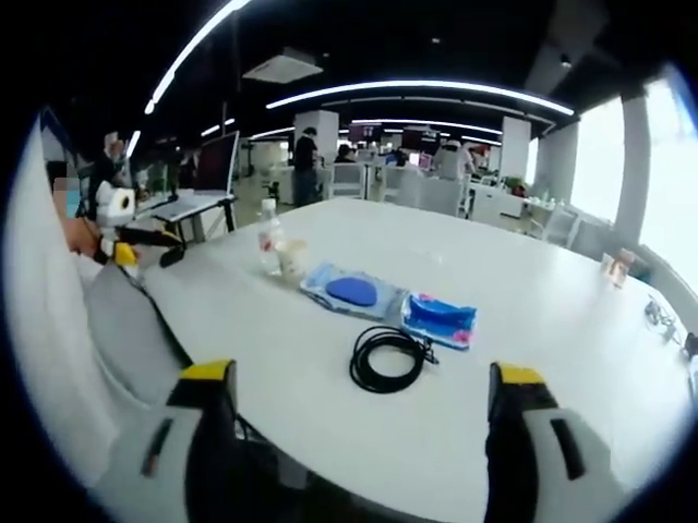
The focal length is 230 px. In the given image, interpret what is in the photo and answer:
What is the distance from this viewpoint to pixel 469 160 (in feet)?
7.918

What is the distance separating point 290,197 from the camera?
4.388 m

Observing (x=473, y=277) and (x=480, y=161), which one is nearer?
(x=473, y=277)

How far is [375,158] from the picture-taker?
358.3 centimetres

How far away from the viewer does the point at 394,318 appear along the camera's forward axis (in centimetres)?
39.5

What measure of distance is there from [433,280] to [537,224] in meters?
2.503

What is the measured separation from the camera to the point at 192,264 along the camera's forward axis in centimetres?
56.3

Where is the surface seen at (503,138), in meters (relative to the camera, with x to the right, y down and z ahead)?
(3.394, -2.988, 3.992)

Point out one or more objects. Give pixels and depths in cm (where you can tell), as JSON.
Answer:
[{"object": "white table", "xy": [544, 316], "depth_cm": 39.6}, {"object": "small cup", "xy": [291, 260], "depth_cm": 47.1}, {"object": "coiled black cable", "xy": [387, 359]}, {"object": "clear bottle", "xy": [269, 239]}]

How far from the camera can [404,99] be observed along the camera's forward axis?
4368 millimetres

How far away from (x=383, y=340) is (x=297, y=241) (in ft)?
0.981

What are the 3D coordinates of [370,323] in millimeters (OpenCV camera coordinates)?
(20, 103, 399)

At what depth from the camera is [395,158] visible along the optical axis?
2.893 meters

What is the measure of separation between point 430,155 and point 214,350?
11.867ft

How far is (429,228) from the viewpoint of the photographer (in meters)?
0.902

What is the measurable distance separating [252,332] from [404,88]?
5329 millimetres

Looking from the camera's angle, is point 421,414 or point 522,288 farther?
point 522,288

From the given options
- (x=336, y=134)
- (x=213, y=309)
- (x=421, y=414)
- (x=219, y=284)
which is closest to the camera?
(x=421, y=414)
